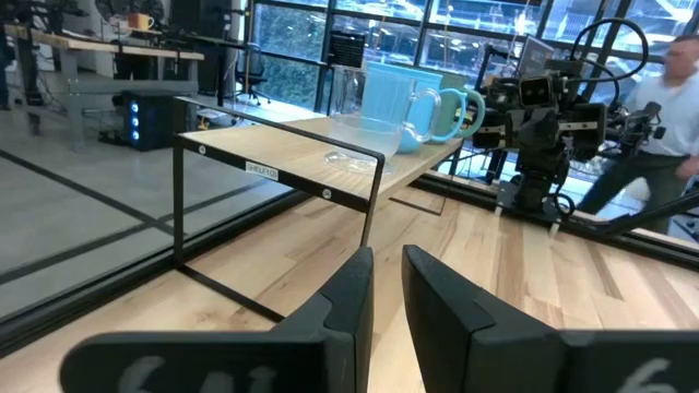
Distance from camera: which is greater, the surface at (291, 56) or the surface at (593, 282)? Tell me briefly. The surface at (291, 56), it's more distant.
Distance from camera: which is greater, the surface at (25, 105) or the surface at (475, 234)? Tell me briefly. The surface at (25, 105), it's more distant.
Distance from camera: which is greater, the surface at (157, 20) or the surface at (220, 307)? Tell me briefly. The surface at (157, 20), it's more distant.
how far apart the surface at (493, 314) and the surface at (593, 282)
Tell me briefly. The distance is about 0.563 m.
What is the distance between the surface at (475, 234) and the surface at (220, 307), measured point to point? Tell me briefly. Estimated: 0.431 m.
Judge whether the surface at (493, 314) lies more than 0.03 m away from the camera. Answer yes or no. yes
